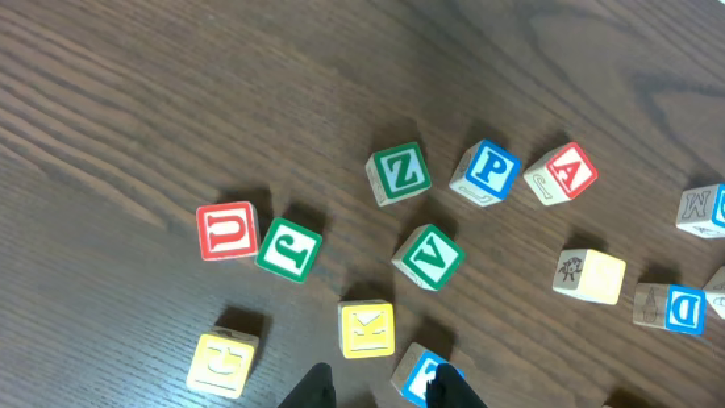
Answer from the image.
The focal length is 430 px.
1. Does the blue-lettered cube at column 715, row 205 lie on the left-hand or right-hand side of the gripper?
Right.
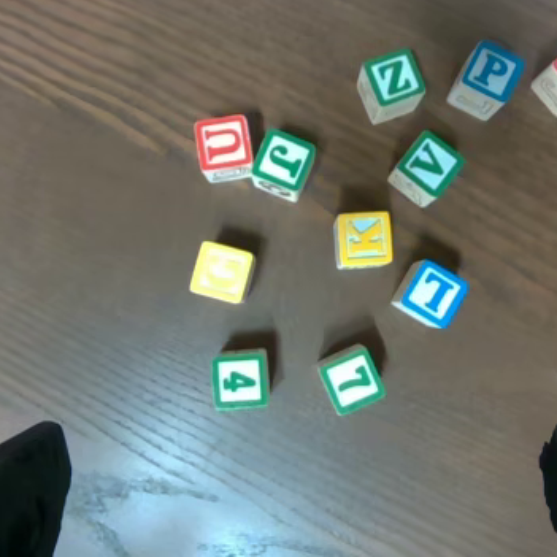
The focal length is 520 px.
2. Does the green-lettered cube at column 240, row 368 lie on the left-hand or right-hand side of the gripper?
Left.
